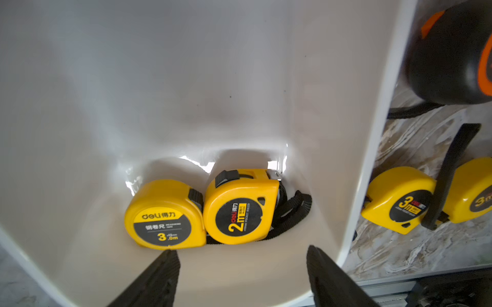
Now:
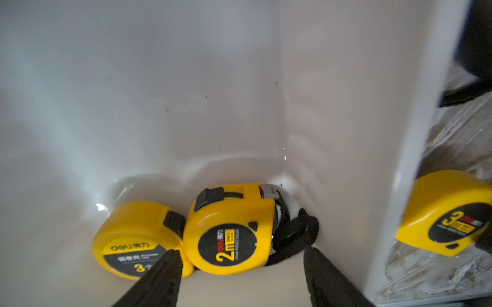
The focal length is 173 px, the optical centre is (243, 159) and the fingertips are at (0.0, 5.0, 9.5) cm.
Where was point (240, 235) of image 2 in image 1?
[250, 209]
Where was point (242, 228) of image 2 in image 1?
[252, 203]
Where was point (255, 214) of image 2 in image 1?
[263, 191]
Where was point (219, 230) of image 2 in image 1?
[234, 203]
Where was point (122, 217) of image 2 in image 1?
[153, 190]
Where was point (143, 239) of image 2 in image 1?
[171, 209]
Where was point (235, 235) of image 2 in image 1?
[246, 208]
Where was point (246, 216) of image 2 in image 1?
[257, 193]
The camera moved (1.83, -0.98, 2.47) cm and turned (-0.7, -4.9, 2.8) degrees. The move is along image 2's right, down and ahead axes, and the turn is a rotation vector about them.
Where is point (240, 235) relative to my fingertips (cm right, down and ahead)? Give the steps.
In image 1: (250, 209)
Lens distortion: small
Without the rotation = (250, 209) rotated by (0.7, 4.9, -2.8) degrees = (267, 206)
Parallax in y = 206 - 235 = -29 px
Pixels from centre = 206 - 159 = 47 px
Depth = (focal length * move down - pixels from centre * move ahead) / parallax = (173 * (-0.98) - 47 * 2.47) / (-29) = (-169.54 - 116.09) / (-29) = -285.63 / (-29) = 9.8 cm
Right of the camera ~ -0.2 cm
Down from the camera ~ 4.1 cm
From the fingertips = (right, down, depth) - fingertips = (-0.2, 4.1, 9.8) - (0.0, 5.0, 9.5) = (-0.2, -0.9, 0.3) cm
Between the fingers? maybe
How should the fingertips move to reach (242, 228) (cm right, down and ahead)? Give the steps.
In image 1: (252, 203)
Lens distortion: small
Without the rotation = (252, 203) rotated by (0.7, 4.9, -2.8) degrees = (269, 200)
Parallax in y = 200 - 228 = -28 px
Pixels from centre = 200 - 159 = 41 px
Depth = (focal length * move down - pixels from centre * move ahead) / parallax = (173 * (-0.98) - 41 * 2.47) / (-28) = (-169.54 - 101.27) / (-28) = -270.81 / (-28) = 9.7 cm
Right of the camera ~ -0.1 cm
Down from the camera ~ 3.6 cm
From the fingertips = (right, down, depth) - fingertips = (-0.1, 3.6, 9.7) - (0.0, 5.0, 9.5) = (-0.1, -1.4, 0.2) cm
Between the fingers? maybe
